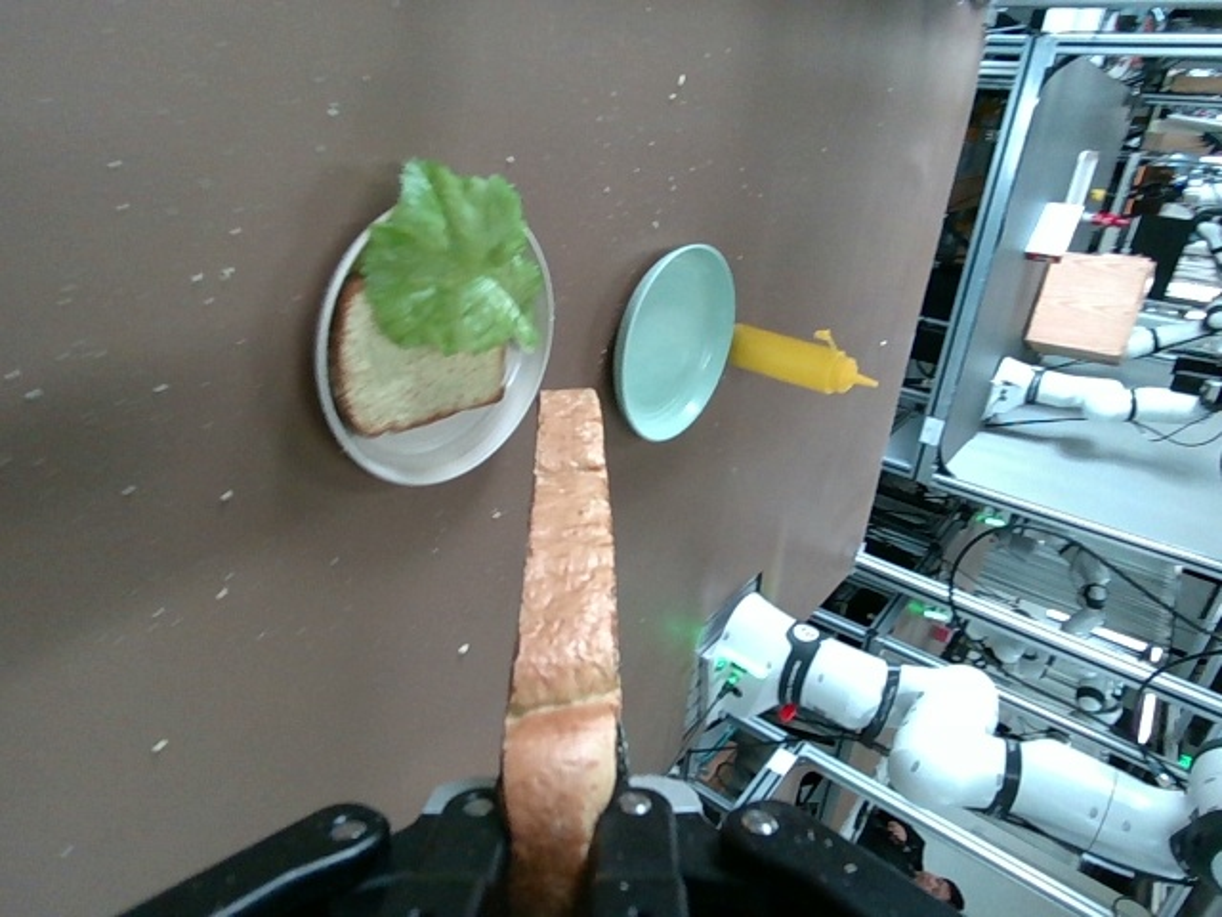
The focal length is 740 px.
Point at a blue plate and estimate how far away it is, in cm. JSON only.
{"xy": [676, 329], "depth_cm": 77.2}
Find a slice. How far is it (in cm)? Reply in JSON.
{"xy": [392, 390], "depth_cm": 47.2}
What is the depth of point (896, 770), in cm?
111.9
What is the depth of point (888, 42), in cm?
100.2
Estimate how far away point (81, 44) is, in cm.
31.4
